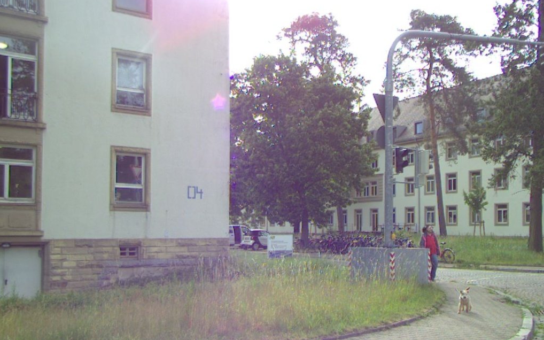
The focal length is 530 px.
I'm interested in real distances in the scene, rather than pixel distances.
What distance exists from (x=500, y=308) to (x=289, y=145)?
80.1 ft

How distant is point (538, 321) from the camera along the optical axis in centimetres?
955

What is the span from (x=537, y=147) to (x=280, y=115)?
17422 millimetres

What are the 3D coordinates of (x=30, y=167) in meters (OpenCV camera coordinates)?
(-8.17, -0.08, 17.28)

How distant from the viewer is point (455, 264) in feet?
68.6

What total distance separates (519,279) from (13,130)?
1659 centimetres

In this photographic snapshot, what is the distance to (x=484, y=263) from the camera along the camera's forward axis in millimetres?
22096

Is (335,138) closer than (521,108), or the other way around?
(521,108)

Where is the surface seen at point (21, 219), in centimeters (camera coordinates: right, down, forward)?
(-828, 157, 1678)

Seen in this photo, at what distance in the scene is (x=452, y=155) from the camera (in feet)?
198

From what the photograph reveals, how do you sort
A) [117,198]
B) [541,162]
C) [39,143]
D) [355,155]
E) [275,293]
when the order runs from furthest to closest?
1. [355,155]
2. [541,162]
3. [117,198]
4. [39,143]
5. [275,293]

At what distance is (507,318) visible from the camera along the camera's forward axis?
29.5ft

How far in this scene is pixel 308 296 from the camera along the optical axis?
8039 millimetres

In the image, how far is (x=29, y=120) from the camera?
1708 centimetres

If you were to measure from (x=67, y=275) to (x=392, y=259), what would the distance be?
11.1 m

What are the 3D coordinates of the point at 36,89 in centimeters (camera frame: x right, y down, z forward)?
(-794, -263, 1742)

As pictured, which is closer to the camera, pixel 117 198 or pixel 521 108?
pixel 117 198

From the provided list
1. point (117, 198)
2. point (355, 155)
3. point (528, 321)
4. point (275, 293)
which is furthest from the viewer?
point (355, 155)

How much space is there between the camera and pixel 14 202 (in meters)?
16.7

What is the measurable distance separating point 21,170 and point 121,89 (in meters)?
6.03

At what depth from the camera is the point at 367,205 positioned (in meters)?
70.7

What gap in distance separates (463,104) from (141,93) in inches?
1368

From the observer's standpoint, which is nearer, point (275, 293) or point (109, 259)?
point (275, 293)
